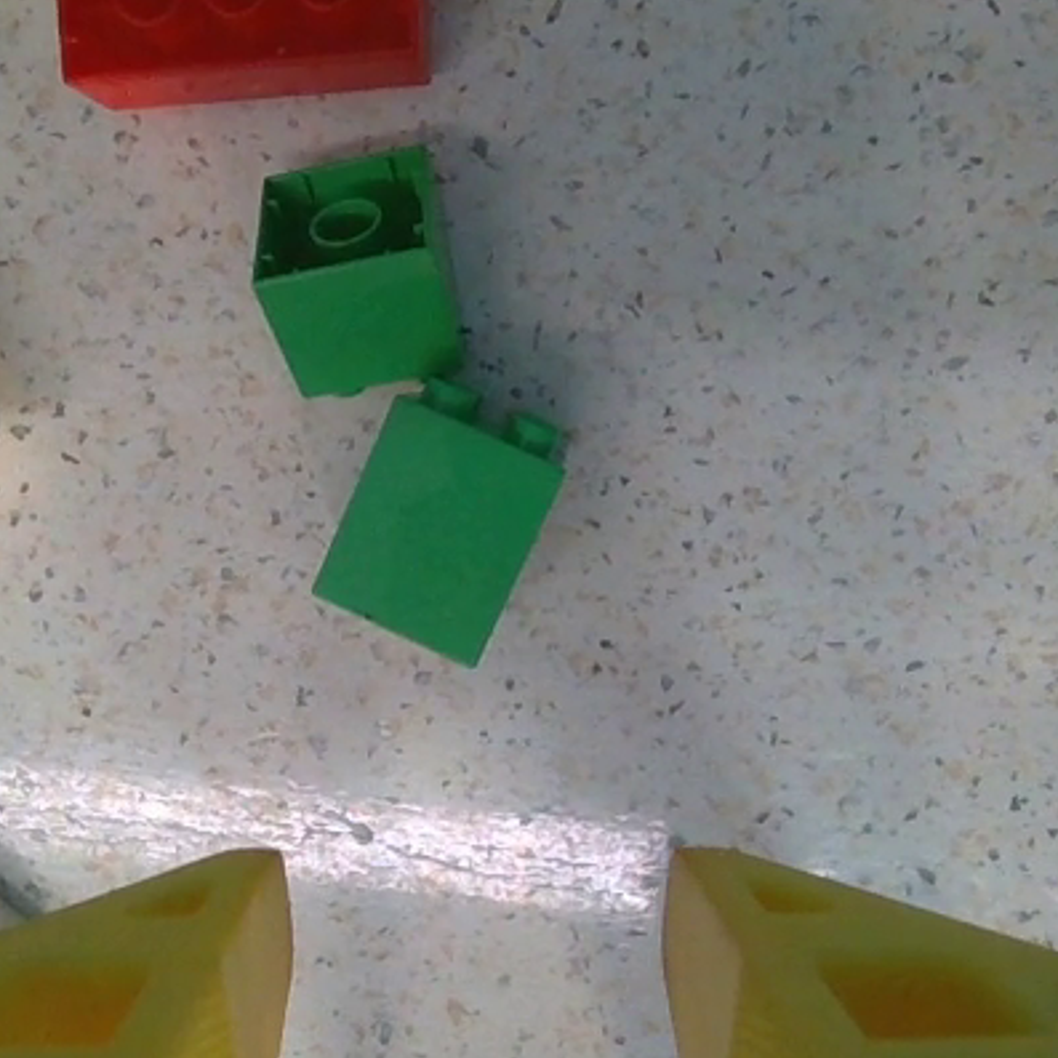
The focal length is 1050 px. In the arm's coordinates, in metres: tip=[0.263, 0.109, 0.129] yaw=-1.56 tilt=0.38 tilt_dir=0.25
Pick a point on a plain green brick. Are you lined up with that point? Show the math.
Plain green brick: pixel (438, 531)
Spot straight below the gripper: (526, 629)
Offset right in the image ~ -0.014 m
Offset up in the image ~ 0.024 m
Image right, in the arm's axes = (cos(yaw), sin(yaw)) = (cos(-1.56), sin(-1.56)) = (0.011, -1.000)
Image up, in the arm's axes = (-sin(yaw), cos(yaw)) = (1.000, 0.011)
Move = offset right * image right + offset up * image up = -0.014 * (0.011, -1.000) + 0.024 * (1.000, 0.011) = (0.024, 0.014) m
Target = tip + move = (0.263, 0.109) + (0.024, 0.014) = (0.287, 0.123) m
Length of the move = sqrt(0.024**2 + 0.014**2) = 0.028 m
Lined up (within 0.02 m)? 0.028 >= 0.02, so no
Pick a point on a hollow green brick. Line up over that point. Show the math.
Hollow green brick: pixel (358, 273)
Spot straight below the gripper: (526, 629)
Offset right in the image ~ -0.026 m
Offset up in the image ~ 0.067 m
Image right, in the arm's axes = (cos(yaw), sin(yaw)) = (cos(-1.56), sin(-1.56)) = (0.011, -1.000)
Image up, in the arm's axes = (-sin(yaw), cos(yaw)) = (1.000, 0.011)
Move = offset right * image right + offset up * image up = -0.026 * (0.011, -1.000) + 0.067 * (1.000, 0.011) = (0.067, 0.027) m
Target = tip + move = (0.263, 0.109) + (0.067, 0.027) = (0.330, 0.136) m
Length of the move = sqrt(0.067**2 + 0.027**2) = 0.072 m
Lined up to begin with (within 0.02 m)? 0.072 >= 0.02, so no
